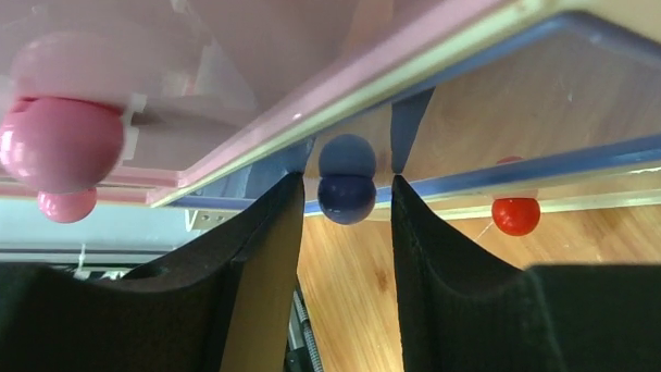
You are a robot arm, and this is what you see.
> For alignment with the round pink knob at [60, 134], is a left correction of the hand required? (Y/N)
Y
